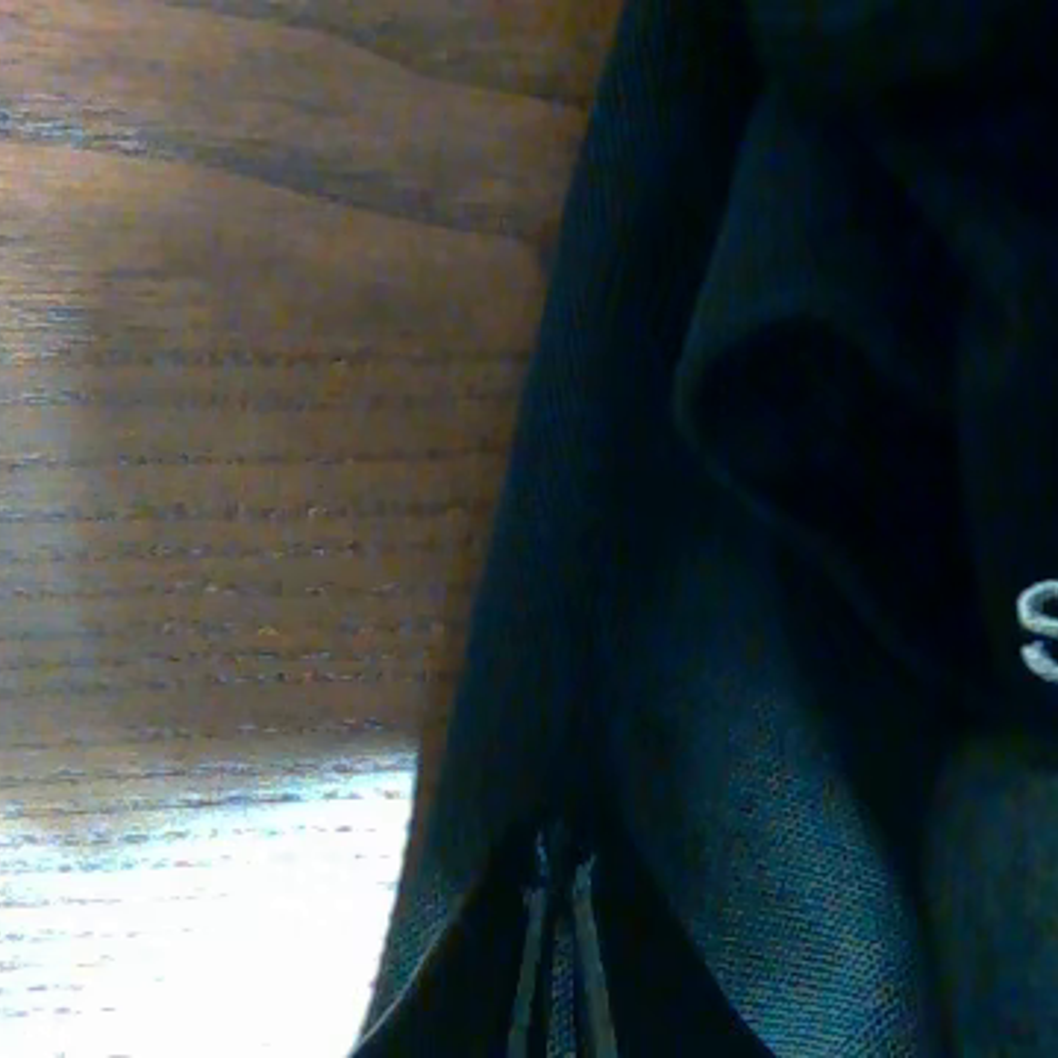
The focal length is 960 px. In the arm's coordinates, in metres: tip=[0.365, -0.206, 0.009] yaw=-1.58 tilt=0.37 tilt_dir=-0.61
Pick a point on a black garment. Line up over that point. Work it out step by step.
Black garment: at (1006, 342)
Where the gripper would land: (512, 800)
Gap right in the image ≈ 0.057 m
Gap up in the image ≈ 0.054 m
Image right, in the arm's axes = (cos(yaw), sin(yaw)) = (cos(-1.58), sin(-1.58)) = (-0.009, -1.000)
Image up, in the arm's axes = (-sin(yaw), cos(yaw)) = (1.000, -0.009)
Move = gap right × image right + gap up × image up = 0.057 × (-0.009, -1.000) + 0.054 × (1.000, -0.009) = (0.053, -0.057) m
Target = tip + move = (0.365, -0.206) + (0.053, -0.057) = (0.418, -0.263) m
Length of the move = √(0.053² + (-0.057)²) = 0.078 m
Lined up already (within 0.02 m)? 0.078 ≥ 0.02, so no
